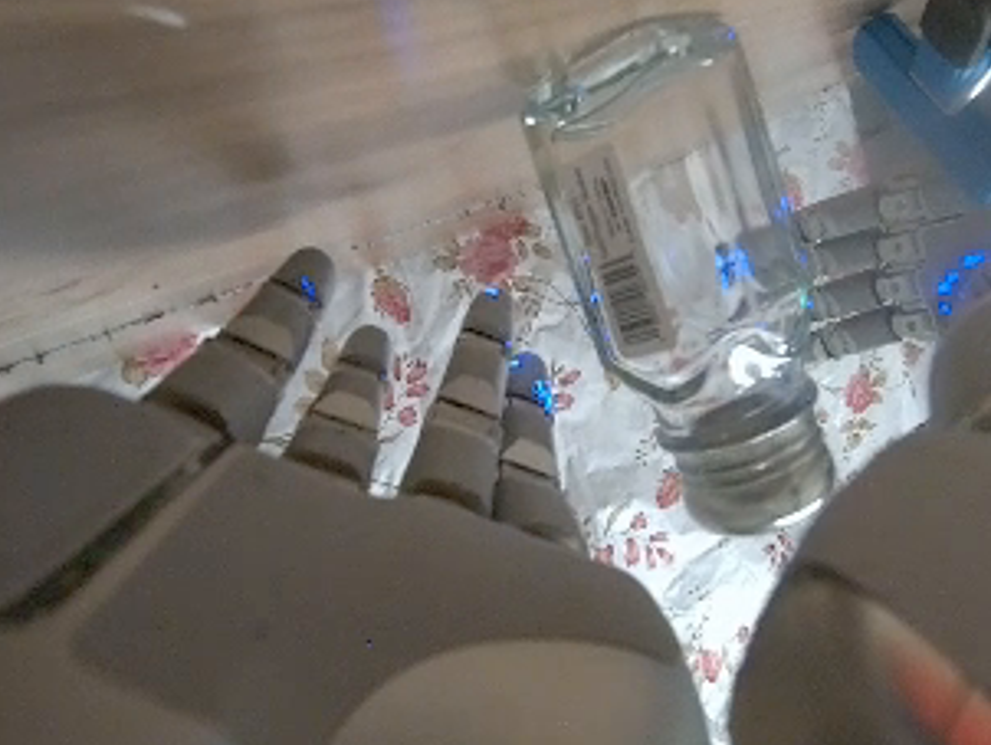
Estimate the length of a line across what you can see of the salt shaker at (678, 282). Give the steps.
Real size: about 4.8 cm
Opposite edges: (584, 313), (805, 241)
Apparent size = sqrt((805 - 584)^2 + (313 - 241)^2) = 232 px
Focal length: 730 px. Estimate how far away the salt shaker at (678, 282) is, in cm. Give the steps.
Depth = focal length * real size / apparent size = 730 * 4.8 / 232 = 15.1 cm
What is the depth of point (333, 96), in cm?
10.6
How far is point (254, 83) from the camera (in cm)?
9.0
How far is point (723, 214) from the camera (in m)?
0.144
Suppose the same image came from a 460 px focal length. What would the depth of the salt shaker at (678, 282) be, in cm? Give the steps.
Depth = focal length * real size / apparent size = 460 * 4.8 / 232 = 9.5 cm
